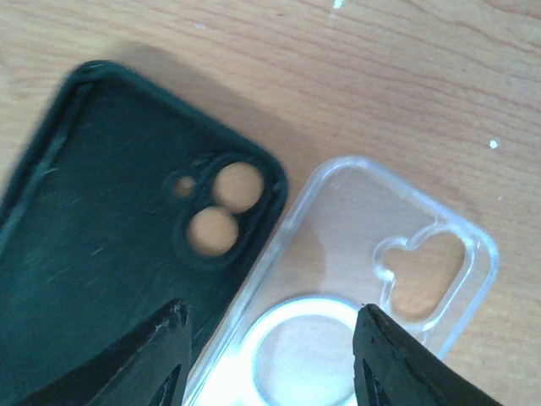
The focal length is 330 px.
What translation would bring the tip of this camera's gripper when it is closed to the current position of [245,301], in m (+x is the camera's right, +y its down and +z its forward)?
(-0.011, 0.004, 0.026)

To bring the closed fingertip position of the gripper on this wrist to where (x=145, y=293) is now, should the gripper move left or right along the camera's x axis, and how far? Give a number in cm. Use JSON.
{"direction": "left", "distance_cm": 4.3}

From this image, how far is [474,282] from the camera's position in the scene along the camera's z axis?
13.2 cm

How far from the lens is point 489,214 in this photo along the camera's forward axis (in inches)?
5.06

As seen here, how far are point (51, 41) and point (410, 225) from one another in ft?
0.449

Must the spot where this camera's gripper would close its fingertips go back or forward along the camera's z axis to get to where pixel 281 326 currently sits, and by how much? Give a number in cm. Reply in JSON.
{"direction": "forward", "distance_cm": 2.8}

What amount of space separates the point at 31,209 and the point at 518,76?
0.178 meters

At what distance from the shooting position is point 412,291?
12.9 centimetres

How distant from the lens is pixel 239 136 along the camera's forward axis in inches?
4.40

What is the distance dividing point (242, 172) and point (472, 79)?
9.1 cm

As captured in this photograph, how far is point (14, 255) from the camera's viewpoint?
0.107 m

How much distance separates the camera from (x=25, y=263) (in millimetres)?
107

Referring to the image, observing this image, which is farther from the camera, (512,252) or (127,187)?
(512,252)

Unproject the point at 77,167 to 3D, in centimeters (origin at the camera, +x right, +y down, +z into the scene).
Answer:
(-6.2, -1.1, 10.6)

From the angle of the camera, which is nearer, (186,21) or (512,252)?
(186,21)

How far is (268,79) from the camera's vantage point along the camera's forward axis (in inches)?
4.39

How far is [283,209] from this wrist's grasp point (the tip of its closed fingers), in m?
0.037

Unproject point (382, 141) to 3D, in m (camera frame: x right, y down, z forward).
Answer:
(0.041, -0.022, 0.119)

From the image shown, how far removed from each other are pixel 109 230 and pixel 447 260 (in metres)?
0.125

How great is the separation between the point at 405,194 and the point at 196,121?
0.261 ft

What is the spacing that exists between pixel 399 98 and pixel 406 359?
0.089m

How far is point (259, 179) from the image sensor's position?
115 mm

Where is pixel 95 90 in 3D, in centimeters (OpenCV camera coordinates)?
(-5.6, -3.5, 10.4)

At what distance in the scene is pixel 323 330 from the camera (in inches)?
4.97
